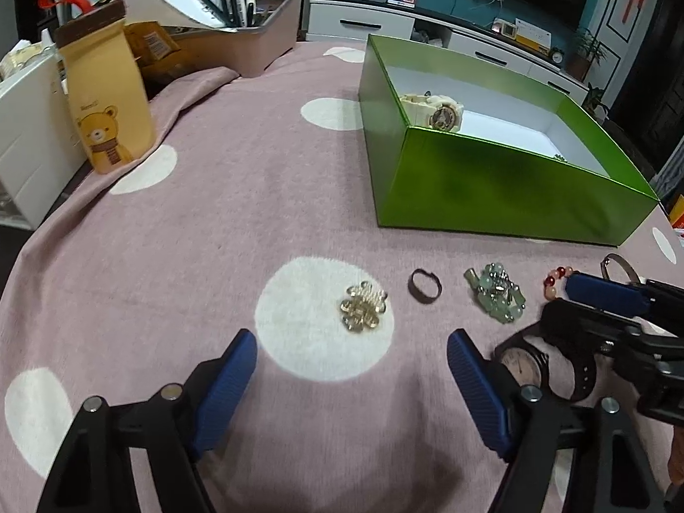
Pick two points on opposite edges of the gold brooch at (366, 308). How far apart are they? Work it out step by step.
Physical size ≈ 2.2 cm
Edges: (343, 298), (381, 315)
Apparent size = √((381 − 343)² + (315 − 298)²) = 42 px
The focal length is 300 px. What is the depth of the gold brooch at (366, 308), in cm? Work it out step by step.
Distance from the camera = focal length × physical size ÷ apparent size = 300 × 2.2 ÷ 42 = 15.7 cm
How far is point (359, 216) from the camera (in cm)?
19.3
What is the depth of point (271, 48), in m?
0.318
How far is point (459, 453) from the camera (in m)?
0.114
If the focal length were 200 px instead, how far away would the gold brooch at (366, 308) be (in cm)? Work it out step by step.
Distance from the camera = focal length × physical size ÷ apparent size = 200 × 2.2 ÷ 42 = 10.5 cm
